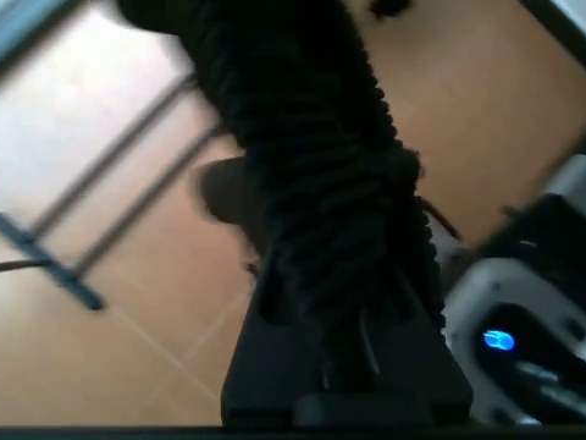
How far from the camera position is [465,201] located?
1.296m

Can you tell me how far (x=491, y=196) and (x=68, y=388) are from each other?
4.645ft

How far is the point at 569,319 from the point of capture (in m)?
0.355

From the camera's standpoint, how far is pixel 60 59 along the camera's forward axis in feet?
3.851

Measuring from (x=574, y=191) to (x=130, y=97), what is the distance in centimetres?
116.7

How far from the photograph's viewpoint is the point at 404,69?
4.284 ft

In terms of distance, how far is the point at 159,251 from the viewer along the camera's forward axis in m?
1.177

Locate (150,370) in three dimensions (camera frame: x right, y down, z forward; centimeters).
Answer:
(-41.5, 43.9, 115.5)

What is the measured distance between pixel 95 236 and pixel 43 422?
1.775 feet

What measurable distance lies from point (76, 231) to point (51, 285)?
16.7 cm

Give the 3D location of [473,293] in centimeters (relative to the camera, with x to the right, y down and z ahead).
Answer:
(16.0, 6.6, 35.5)

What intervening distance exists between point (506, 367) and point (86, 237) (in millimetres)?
1130

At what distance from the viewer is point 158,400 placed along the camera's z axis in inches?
45.36

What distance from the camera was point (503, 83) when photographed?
134.1cm

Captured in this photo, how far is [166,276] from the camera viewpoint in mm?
1175

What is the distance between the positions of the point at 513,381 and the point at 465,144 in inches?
43.32

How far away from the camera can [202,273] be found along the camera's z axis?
118.9 cm

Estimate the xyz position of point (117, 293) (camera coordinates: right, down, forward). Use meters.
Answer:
(-0.511, 0.215, 1.156)
